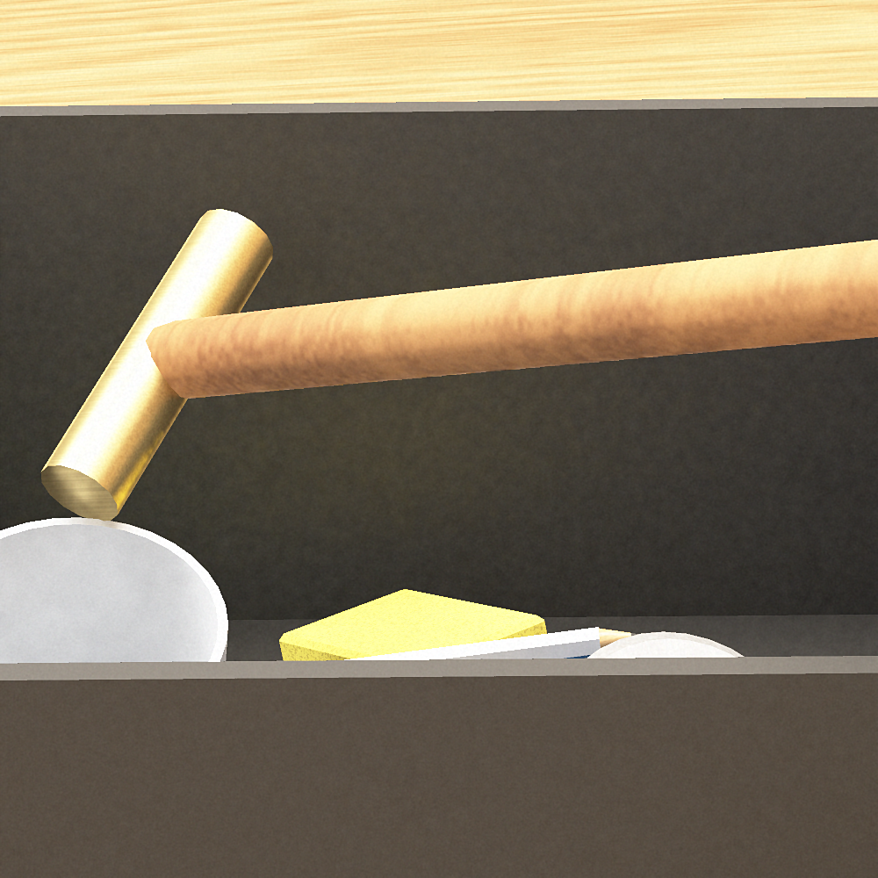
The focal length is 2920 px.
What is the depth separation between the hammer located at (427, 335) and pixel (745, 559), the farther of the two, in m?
Seen from the camera, pixel (745, 559) lies further off than the hammer located at (427, 335) by about 0.247 meters.
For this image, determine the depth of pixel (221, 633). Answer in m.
The z-distance from the camera to pixel (221, 633) is 0.876 meters.
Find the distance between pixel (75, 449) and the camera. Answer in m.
The distance between the lens and pixel (75, 449) is 0.894 meters.
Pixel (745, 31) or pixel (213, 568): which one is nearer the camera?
Looking at pixel (745, 31) and pixel (213, 568), the camera sits closer to pixel (213, 568).
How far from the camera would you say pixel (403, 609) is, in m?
The camera depth at pixel (403, 609) is 1.004 meters.
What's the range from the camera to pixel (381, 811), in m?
The estimated depth of pixel (381, 811) from the camera is 0.763 meters.
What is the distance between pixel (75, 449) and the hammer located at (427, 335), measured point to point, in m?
Pixel (75, 449) and the hammer located at (427, 335) are 0.126 meters apart.
